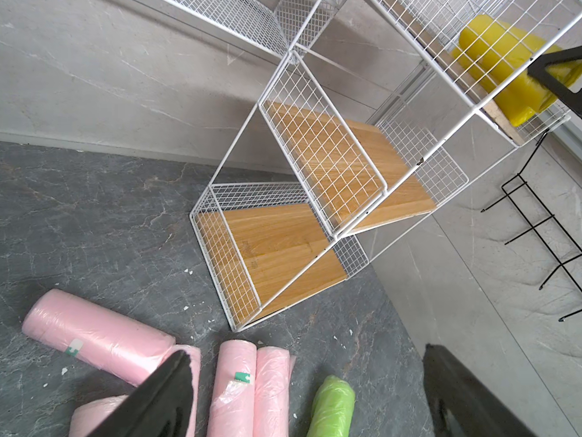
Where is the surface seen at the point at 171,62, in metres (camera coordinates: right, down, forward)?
(-0.177, -0.220, 0.441)

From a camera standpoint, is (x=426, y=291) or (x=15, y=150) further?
(x=426, y=291)

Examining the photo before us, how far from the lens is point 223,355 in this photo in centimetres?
38.7

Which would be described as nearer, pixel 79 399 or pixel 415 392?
pixel 79 399

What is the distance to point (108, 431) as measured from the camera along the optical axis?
7.0cm

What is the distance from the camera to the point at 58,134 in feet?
1.517

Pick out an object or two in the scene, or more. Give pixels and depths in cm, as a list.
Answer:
- pink group [235,405]: 35.1 cm

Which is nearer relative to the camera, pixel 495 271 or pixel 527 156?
pixel 527 156

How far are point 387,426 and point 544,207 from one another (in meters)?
0.476

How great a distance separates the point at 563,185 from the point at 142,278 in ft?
2.380

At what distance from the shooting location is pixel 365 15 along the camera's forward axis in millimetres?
509

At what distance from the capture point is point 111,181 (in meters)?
0.465

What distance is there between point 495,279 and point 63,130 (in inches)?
32.53

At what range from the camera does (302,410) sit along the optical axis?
44.0 centimetres

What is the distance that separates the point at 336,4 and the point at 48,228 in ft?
1.404

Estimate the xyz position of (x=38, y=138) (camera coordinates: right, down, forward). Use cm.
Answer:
(-35.5, -10.7, 43.4)

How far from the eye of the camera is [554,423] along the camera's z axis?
0.538m

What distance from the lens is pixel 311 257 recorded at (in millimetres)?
613
